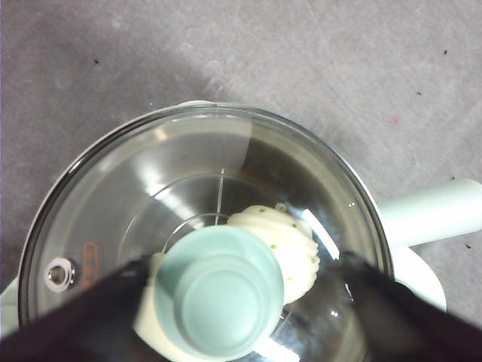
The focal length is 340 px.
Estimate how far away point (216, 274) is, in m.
0.10
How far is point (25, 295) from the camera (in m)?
0.14
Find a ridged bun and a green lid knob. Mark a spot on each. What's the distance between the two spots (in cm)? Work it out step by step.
Ridged bun: pixel (290, 244), depth ≈ 16.6 cm
Green lid knob: pixel (219, 289), depth ≈ 10.4 cm
Gap in the image plane ≈ 2.9 cm
Depth gap = 16.6 − 10.4 = 6.2 cm
Distance = √(gap in the image plane² + depth gap²) = √(2.9² + 6.2²) = 6.8 cm
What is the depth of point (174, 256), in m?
0.12
